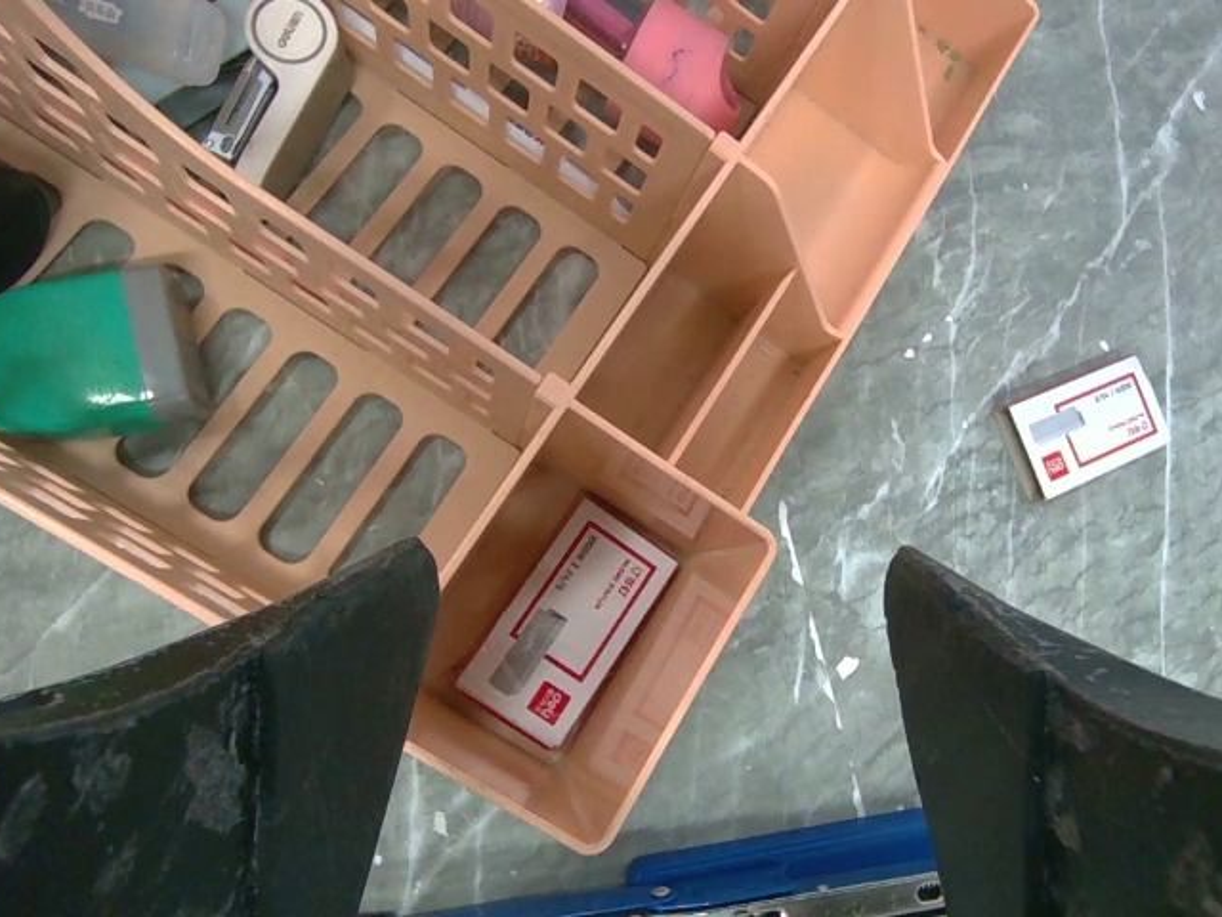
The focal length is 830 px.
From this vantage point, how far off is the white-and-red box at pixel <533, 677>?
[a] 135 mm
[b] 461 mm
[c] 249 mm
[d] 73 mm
c

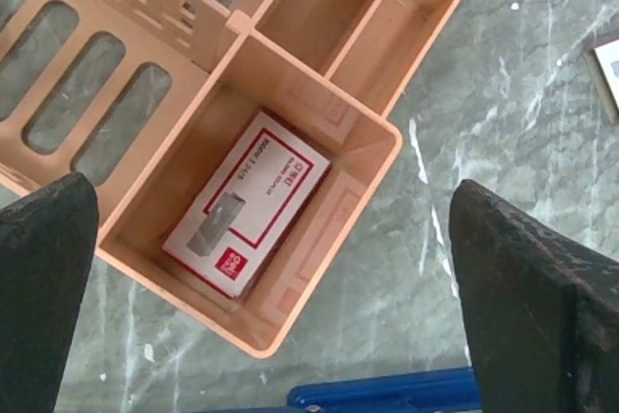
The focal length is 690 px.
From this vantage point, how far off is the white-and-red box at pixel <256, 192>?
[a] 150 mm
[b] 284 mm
b

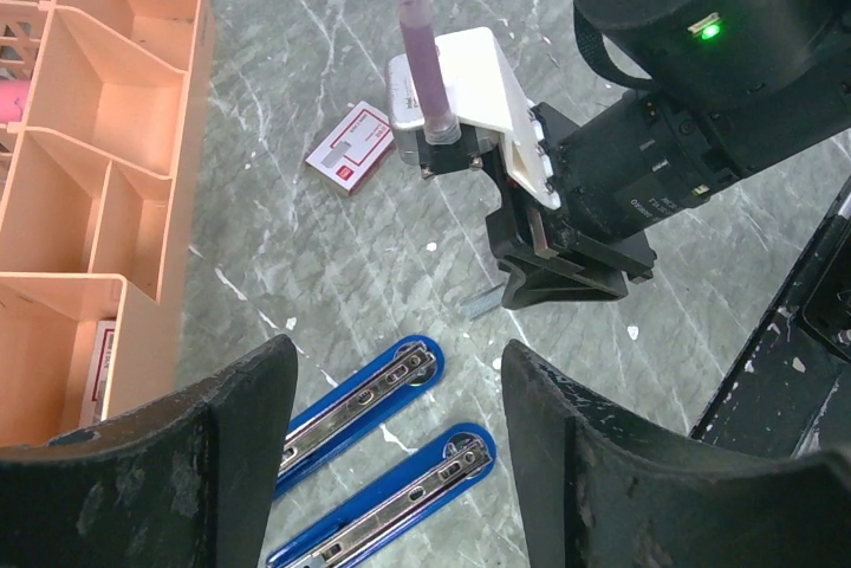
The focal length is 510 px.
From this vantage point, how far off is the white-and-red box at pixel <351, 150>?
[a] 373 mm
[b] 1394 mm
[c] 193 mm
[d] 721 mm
a

